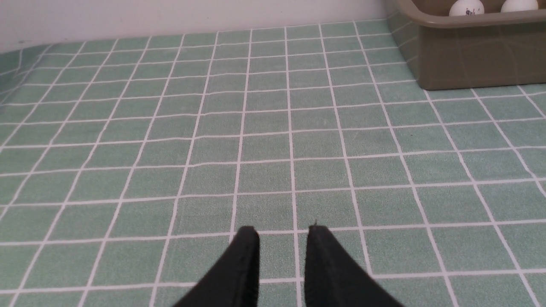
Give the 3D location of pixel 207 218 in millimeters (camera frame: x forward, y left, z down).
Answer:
(300, 53, 46)

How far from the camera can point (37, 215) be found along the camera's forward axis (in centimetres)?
31.4

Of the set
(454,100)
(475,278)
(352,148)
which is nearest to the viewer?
(475,278)

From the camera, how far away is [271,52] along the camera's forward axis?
1.614ft

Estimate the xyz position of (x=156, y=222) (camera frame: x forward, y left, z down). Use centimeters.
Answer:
(30.0, 9.2, 5.0)

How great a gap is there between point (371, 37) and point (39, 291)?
451 mm

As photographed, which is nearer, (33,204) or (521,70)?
(33,204)

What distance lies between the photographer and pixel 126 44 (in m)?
0.53

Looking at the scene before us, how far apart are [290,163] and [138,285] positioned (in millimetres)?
154

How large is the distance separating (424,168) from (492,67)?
138mm

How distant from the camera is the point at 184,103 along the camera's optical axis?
41.8 cm

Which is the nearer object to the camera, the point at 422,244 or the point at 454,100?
the point at 422,244

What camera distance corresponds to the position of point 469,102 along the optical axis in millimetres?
386

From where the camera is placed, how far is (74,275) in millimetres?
270

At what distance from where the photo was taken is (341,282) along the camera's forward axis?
8.3 centimetres

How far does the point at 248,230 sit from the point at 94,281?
0.20 metres

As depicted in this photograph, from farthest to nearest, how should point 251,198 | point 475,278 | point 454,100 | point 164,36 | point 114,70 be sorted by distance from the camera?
1. point 164,36
2. point 114,70
3. point 454,100
4. point 251,198
5. point 475,278

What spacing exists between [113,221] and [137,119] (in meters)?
0.14

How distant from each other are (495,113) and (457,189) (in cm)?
11.7

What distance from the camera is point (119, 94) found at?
0.44 metres

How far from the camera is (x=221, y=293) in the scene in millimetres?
78

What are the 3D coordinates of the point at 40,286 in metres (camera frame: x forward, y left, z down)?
(0.265, 0.161, 0.088)

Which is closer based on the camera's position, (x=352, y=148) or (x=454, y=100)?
(x=352, y=148)
